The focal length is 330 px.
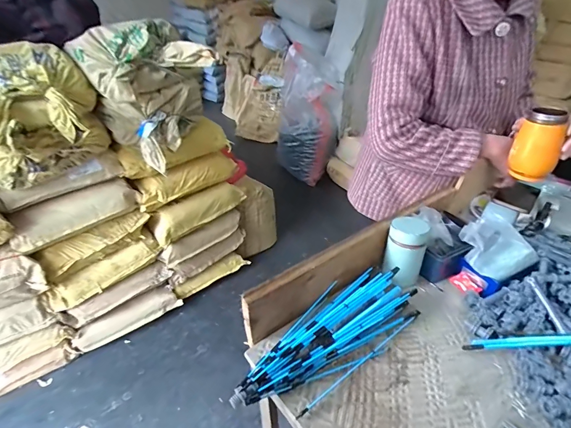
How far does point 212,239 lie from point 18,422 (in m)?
0.89

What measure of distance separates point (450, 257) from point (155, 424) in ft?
3.60

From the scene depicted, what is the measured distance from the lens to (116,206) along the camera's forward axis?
1207 mm

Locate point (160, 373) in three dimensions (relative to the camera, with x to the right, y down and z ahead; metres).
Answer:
(-0.477, 0.607, 1.268)

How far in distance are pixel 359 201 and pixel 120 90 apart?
78.1cm

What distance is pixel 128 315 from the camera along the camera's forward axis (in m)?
1.35

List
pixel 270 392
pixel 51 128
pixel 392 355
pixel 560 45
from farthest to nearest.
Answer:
pixel 560 45 → pixel 51 128 → pixel 392 355 → pixel 270 392

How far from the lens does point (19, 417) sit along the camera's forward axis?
1099 mm

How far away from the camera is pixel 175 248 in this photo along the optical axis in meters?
1.38

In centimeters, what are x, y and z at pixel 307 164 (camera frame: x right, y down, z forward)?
(16.3, -35.8, 241.3)

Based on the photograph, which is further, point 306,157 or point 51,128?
point 306,157

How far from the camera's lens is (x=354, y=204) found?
85.9cm

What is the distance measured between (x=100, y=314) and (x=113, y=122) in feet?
2.40

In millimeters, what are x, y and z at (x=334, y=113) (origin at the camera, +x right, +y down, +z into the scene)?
(338, -686, 2275)

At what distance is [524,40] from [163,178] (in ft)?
3.68

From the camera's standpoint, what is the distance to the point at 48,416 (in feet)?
3.62

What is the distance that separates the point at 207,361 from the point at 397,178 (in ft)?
3.34

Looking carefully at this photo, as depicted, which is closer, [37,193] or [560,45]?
[37,193]

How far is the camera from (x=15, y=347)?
44.12 inches

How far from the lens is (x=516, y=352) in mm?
476

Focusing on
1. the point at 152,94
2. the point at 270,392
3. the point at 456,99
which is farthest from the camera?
the point at 152,94

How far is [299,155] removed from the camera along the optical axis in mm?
2461
